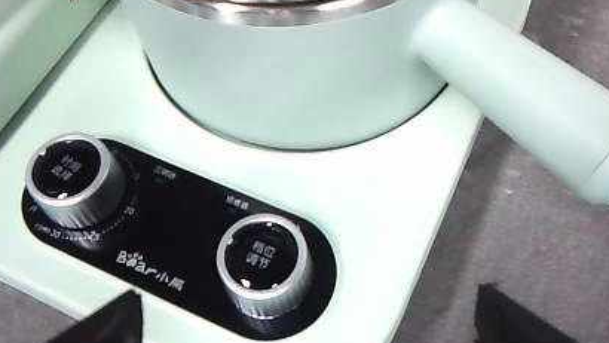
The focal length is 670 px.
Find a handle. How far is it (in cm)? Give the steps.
Position in the image: (585, 135)
Edges: (506, 133), (561, 59)
Apparent size = sqrt((561 - 506)**2 + (133 - 59)**2) = 92 px
True size ~ 2.9 cm
Depth = focal length * true size / apparent size = 670 * 2.9 / 92 = 21.1 cm
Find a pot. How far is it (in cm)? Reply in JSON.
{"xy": [326, 63], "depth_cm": 23.0}
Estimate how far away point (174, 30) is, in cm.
23.2
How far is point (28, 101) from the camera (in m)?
0.303
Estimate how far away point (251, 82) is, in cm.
24.2
